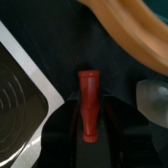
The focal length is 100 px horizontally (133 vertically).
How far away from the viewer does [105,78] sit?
14.1 cm

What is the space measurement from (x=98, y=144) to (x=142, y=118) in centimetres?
9.4

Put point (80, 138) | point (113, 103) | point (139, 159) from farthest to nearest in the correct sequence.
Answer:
point (80, 138), point (113, 103), point (139, 159)

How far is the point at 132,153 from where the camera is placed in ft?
0.222

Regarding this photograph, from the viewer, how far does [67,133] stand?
7.1 cm

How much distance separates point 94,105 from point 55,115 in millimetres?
57

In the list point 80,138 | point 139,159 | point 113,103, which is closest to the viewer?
point 139,159

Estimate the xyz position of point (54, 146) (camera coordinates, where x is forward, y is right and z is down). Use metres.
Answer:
(0.071, -0.021, 0.033)

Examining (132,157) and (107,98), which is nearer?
(132,157)

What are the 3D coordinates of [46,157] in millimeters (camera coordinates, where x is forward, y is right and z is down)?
(67, -25, 36)

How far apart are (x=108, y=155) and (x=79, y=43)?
13.0cm

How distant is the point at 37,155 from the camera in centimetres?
12.5

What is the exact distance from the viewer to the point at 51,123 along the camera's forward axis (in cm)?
7.7

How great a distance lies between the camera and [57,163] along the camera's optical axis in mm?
65

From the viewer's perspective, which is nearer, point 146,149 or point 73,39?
point 146,149

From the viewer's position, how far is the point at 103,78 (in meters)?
0.141

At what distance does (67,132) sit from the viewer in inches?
2.81

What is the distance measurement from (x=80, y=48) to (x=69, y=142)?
93mm

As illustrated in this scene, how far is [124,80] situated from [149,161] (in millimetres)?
89

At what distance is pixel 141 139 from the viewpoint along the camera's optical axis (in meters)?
0.072

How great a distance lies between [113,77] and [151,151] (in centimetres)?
8.4

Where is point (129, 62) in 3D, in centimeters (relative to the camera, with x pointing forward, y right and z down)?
(14.1, 6.2, -2.1)
